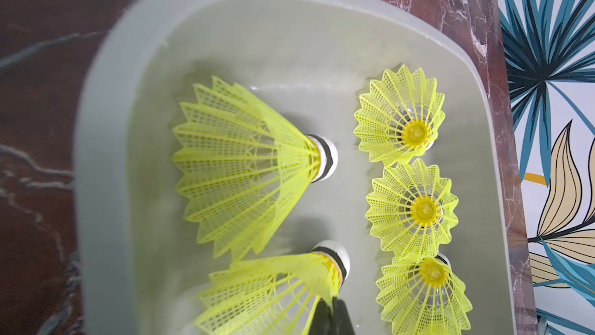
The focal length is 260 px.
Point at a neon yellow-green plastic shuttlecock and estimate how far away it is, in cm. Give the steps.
Position in the image: (400, 116)
Opposite edges: (360, 102), (437, 129)
Size in the image = √((437 - 360)² + (129 - 102)²) = 82 px
Physical size ≈ 5.8 cm
Distance from the camera = focal length · physical size / size in the image = 260 · 5.8 / 82 = 18.4 cm
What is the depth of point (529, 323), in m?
0.461
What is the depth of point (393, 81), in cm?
18.5
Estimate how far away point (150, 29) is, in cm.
6.2
